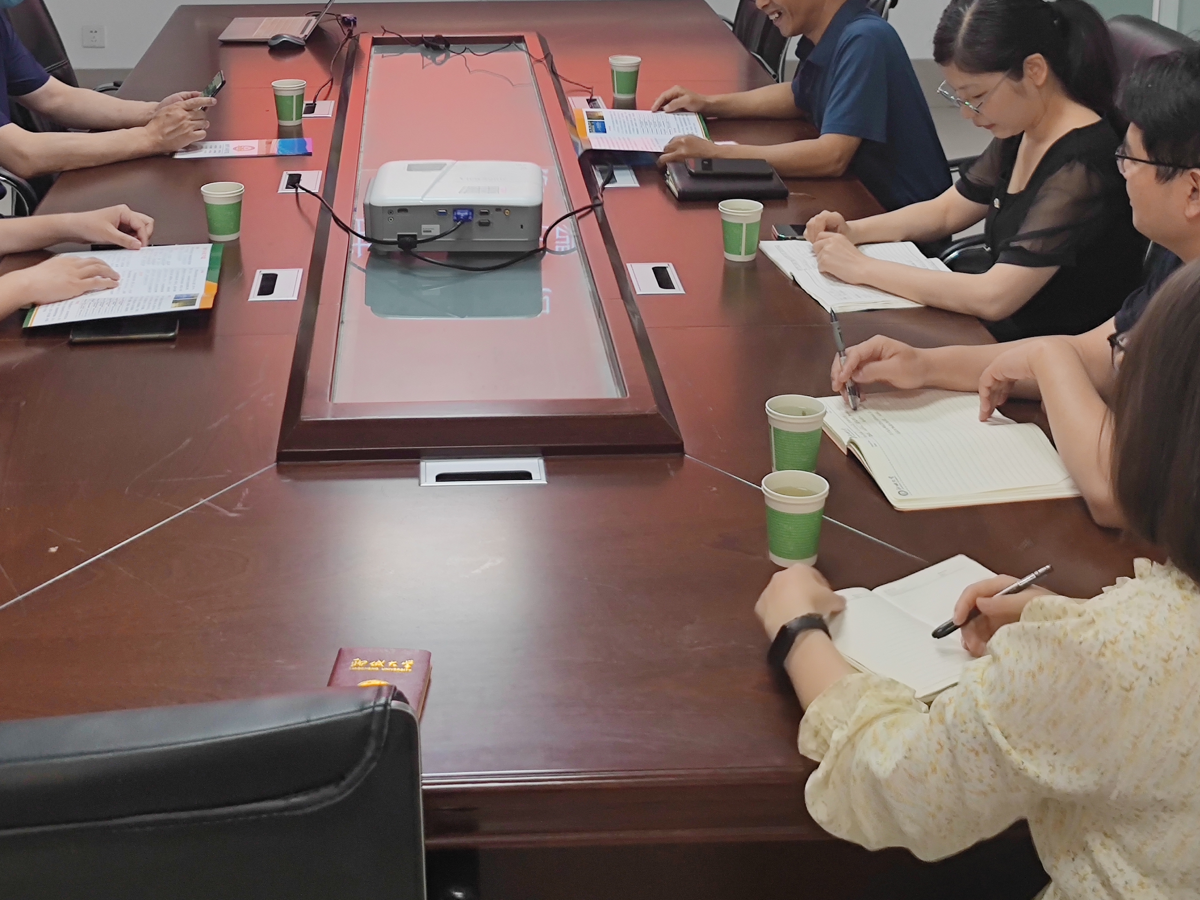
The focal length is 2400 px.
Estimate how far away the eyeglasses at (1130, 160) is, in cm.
282.0
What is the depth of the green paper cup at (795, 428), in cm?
282.0
